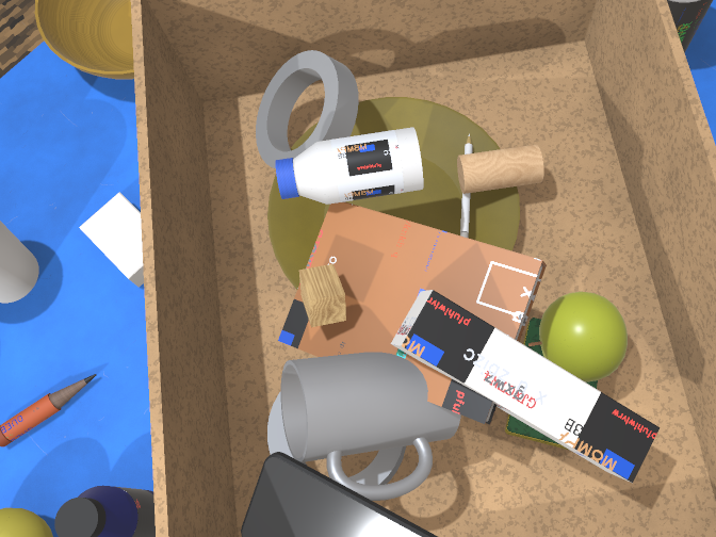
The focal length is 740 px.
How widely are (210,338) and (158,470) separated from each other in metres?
0.173

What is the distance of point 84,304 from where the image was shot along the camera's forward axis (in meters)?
0.689

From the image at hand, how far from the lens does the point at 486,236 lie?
0.657 metres

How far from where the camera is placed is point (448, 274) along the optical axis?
52.8 cm

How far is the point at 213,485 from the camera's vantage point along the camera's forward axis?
1.845ft

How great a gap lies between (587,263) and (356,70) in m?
0.290

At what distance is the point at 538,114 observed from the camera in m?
0.705

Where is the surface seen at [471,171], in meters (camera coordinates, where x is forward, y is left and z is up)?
(0.628, -0.097, 0.083)

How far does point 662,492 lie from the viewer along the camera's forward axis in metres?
0.585

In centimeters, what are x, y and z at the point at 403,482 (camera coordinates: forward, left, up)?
(50.2, -3.1, -14.5)

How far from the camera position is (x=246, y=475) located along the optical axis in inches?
24.49

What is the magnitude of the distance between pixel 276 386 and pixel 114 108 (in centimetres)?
33.4

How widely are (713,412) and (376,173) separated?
316 mm

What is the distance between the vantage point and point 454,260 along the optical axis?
0.528 meters

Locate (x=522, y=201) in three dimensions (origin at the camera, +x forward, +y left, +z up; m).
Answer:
(0.677, -0.152, 0.062)

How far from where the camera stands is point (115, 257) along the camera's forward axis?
2.205 ft

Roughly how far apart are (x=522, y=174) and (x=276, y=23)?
0.820 ft

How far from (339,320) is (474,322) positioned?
10.1 cm
